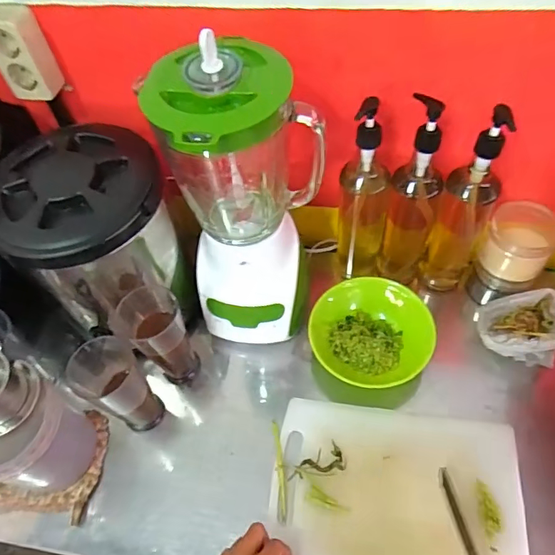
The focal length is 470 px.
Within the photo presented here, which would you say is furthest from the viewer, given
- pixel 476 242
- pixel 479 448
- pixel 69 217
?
pixel 476 242

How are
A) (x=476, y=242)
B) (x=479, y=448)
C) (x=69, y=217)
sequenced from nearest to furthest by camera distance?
(x=69, y=217) → (x=479, y=448) → (x=476, y=242)

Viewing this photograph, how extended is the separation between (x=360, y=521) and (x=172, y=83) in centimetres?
55.0

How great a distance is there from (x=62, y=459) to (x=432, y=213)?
60.6 centimetres

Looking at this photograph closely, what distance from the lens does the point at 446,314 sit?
2.605 feet

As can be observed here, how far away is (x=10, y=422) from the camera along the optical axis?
20.37 inches

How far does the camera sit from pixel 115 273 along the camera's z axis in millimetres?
611

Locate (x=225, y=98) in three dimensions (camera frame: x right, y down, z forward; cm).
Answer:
(-5.0, -17.2, 44.7)

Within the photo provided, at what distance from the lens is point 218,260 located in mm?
652

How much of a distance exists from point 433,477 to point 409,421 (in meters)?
0.072

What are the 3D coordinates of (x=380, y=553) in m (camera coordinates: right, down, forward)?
(0.126, 0.336, 0.568)

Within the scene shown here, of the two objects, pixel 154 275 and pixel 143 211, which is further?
pixel 154 275

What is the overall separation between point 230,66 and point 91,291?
0.344 m

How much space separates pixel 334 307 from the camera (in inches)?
27.80

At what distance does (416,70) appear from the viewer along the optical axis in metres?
0.532

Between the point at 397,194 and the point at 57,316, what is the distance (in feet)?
1.873

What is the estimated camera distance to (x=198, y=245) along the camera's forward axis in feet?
2.180

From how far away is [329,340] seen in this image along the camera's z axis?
0.684m

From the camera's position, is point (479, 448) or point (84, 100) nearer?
point (479, 448)

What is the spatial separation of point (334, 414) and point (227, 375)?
411 millimetres

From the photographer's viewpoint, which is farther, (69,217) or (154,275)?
(154,275)

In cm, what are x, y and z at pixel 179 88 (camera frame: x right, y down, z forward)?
(-9.5, -18.4, 45.2)

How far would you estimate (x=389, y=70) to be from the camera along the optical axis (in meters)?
0.538
